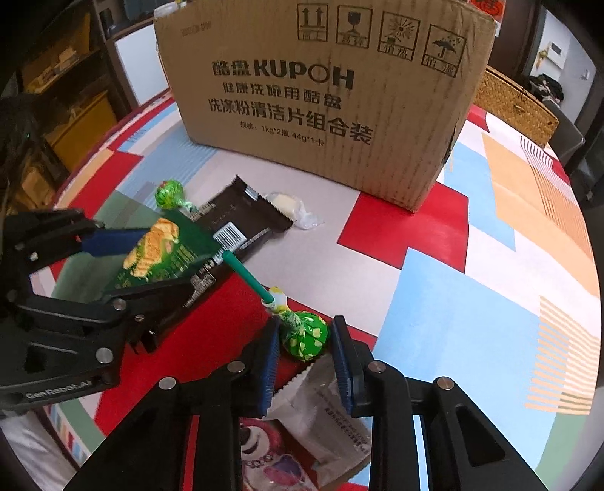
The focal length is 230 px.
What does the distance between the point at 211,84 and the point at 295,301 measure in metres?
0.171

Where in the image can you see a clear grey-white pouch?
(328,416)

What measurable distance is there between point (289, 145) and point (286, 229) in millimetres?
68

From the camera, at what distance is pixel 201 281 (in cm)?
12.6

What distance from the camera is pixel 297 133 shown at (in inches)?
5.72

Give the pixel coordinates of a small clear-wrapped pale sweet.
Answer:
(289, 206)

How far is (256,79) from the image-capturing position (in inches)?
4.53

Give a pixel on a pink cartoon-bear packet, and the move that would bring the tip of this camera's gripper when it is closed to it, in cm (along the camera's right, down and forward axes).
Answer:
(264, 457), offset (-2.2, 6.5, -4.3)

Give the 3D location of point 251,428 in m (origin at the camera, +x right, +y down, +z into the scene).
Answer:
(-0.028, 0.087, 0.095)

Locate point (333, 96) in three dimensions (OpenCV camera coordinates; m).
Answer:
(0.016, -0.093, 0.108)

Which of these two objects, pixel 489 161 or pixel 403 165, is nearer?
pixel 403 165

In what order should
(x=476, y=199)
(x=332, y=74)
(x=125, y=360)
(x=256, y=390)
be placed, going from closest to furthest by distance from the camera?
(x=256, y=390), (x=332, y=74), (x=125, y=360), (x=476, y=199)

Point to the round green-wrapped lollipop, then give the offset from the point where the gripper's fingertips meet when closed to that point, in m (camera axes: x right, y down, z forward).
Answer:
[306,336], offset (-0.001, -0.001, -0.024)

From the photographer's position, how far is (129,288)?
0.087 m

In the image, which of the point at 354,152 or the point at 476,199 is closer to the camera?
the point at 354,152

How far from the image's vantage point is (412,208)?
0.513 ft

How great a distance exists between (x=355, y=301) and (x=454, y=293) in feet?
0.238

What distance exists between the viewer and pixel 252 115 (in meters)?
0.145

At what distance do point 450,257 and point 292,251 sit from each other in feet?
0.376

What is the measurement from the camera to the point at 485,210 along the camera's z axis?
168 millimetres

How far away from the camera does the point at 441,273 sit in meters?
0.142
